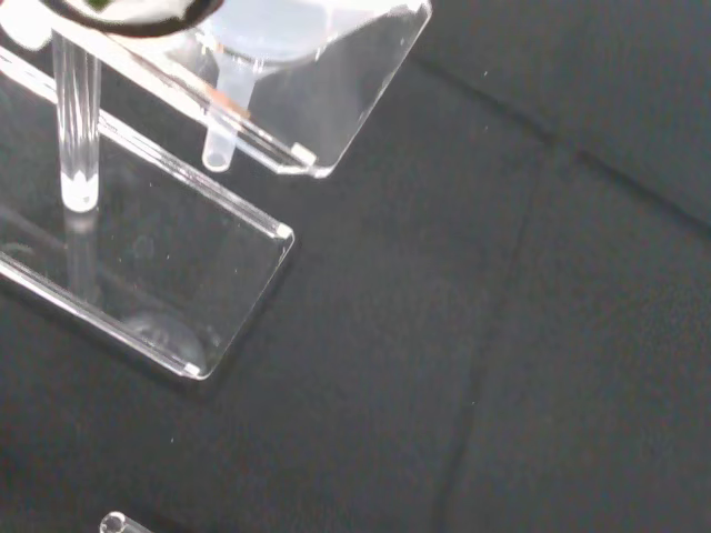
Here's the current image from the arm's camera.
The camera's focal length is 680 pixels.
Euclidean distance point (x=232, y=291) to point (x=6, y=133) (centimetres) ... 13.5
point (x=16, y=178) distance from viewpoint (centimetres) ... 33.4
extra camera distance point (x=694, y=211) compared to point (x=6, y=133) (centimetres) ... 16.1
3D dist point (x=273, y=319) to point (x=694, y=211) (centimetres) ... 33.2
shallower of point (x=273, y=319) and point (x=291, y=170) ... point (x=291, y=170)
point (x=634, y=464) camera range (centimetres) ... 39.8
